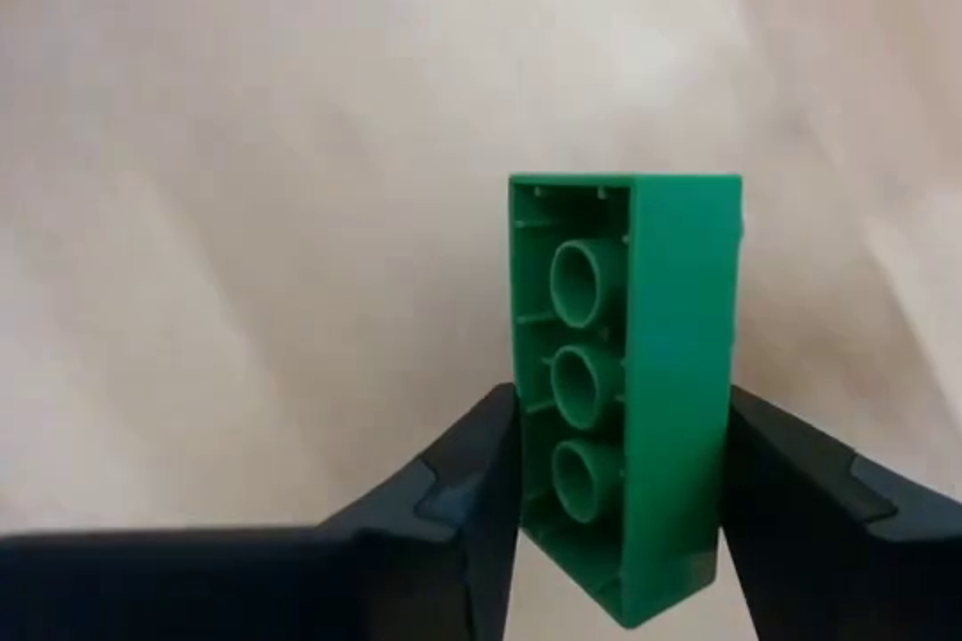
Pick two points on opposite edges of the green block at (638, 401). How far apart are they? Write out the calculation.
Real size ≈ 3.3 cm
Edges: (519, 401), (729, 401)
Apparent size = 729 − 519 = 210 px
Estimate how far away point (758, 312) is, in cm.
13.0
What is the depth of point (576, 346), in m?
0.084
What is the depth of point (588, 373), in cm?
8.9
